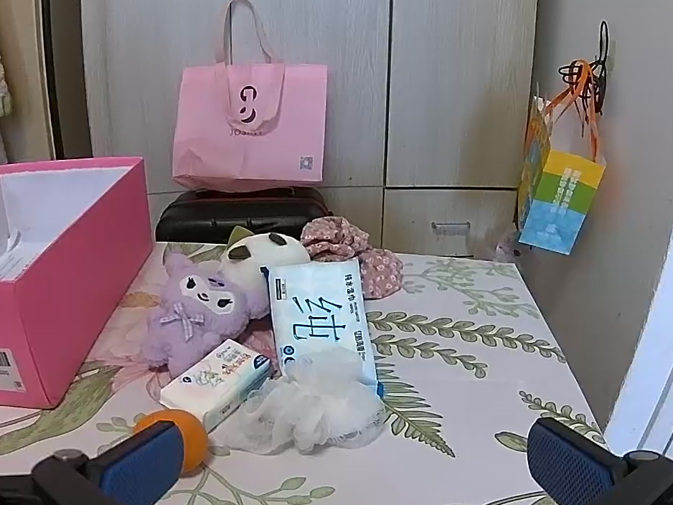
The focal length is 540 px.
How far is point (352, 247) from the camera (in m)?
0.514
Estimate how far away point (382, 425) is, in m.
0.362
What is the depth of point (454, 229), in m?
1.350
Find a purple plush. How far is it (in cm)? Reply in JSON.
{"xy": [203, 308], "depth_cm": 41.3}
